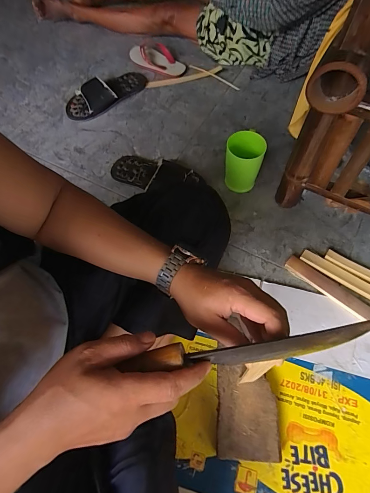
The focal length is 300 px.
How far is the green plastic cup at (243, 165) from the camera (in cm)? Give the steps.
Endpoints: (246, 130), (242, 193)
Real size ≈ 15.7 cm
Size in pixels = √((246 - 242)² + (193 - 130)²) = 63 px
Depth = focal length · real size / size in pixels = 300 · 15.7 / 63 = 74.8 cm
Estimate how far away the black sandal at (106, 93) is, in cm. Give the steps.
Endpoints: (67, 116), (141, 73)
Real size ≈ 27.0 cm
Size in pixels = √((141 - 67)² + (116 - 73)²) = 86 px
Depth = focal length · real size / size in pixels = 300 · 27.0 / 86 = 94.2 cm
